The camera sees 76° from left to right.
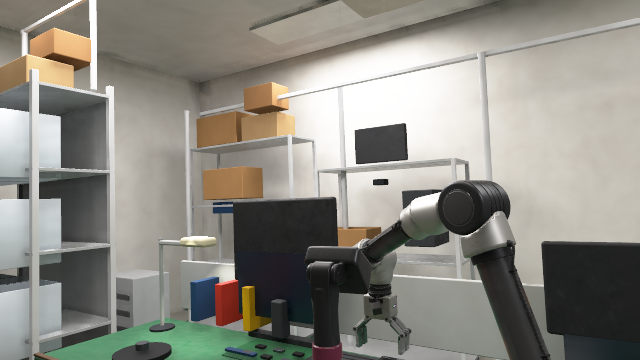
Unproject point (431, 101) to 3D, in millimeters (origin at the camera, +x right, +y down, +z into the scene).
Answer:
(1197, -843, 4435)

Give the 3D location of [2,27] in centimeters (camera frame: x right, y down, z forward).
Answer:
(-327.4, -157.3, 426.1)

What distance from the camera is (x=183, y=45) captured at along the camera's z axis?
493.1cm

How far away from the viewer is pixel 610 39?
3.592 meters

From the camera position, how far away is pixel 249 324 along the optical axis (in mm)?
2108

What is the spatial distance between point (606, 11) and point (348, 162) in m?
2.847

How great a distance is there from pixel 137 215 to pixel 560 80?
506.6cm

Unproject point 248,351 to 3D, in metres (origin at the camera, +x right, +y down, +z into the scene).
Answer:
(-0.327, 0.785, 1.891)

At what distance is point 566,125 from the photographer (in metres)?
3.755

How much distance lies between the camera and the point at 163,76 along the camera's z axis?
5.883 metres

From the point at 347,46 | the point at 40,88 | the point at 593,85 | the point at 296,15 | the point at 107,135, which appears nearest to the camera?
the point at 40,88

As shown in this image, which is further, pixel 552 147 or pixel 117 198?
pixel 117 198

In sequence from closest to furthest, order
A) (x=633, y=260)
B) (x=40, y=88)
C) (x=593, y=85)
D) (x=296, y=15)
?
(x=633, y=260) < (x=40, y=88) < (x=593, y=85) < (x=296, y=15)

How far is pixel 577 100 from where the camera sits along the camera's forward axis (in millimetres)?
3714

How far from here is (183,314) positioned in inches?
223.87

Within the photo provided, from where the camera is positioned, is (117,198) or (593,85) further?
(117,198)

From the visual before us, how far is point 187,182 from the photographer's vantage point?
4993 mm

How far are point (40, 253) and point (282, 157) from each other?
10.929 feet

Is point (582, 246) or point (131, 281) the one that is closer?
point (582, 246)

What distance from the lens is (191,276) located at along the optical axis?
2610 millimetres

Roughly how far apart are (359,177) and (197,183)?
107.11 inches

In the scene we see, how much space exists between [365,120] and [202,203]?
2.954m

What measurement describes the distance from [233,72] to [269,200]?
434.7 cm
